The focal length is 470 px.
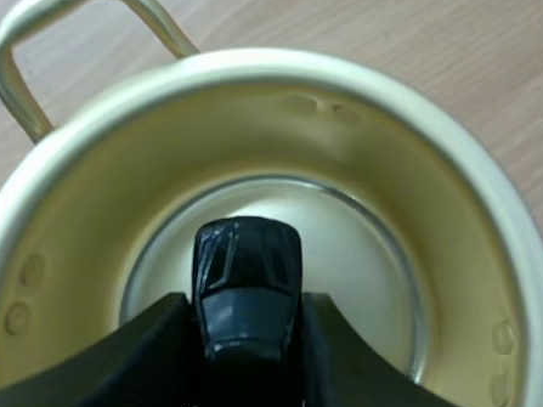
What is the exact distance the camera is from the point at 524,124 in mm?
203

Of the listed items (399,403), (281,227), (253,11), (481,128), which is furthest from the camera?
(253,11)

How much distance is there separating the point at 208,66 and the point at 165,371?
3.44 inches

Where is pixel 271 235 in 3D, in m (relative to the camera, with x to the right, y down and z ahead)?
(0.000, 0.007, 0.114)

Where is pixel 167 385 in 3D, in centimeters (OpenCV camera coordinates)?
(-2.1, 3.7, 9.9)

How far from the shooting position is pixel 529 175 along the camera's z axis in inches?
7.80

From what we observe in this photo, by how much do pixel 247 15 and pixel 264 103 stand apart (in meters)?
0.100

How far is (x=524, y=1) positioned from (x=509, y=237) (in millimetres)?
154

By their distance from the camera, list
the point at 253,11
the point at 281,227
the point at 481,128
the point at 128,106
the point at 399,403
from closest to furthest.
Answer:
the point at 399,403, the point at 281,227, the point at 128,106, the point at 481,128, the point at 253,11

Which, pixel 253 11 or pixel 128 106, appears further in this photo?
pixel 253 11

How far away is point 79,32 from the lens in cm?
23.0

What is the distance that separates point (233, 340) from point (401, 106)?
0.079 meters

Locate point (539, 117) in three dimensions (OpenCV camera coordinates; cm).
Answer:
(12.1, -3.9, 20.3)

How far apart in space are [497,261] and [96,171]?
0.394 ft

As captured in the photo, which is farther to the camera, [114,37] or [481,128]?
[114,37]

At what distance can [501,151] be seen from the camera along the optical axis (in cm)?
20.1

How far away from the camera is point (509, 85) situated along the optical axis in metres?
0.208

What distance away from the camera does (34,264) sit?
0.142 metres

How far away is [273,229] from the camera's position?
0.115m

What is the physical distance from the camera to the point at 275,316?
0.104m

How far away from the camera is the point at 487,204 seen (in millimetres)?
125
